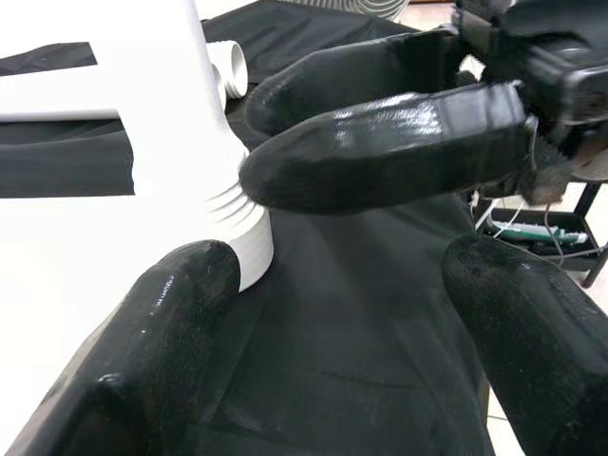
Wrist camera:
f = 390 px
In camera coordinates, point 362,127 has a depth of 7 centimeters.
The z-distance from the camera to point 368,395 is 14 centimeters.
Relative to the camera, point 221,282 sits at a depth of 9 centimeters.
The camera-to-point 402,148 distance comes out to 7 centimeters.
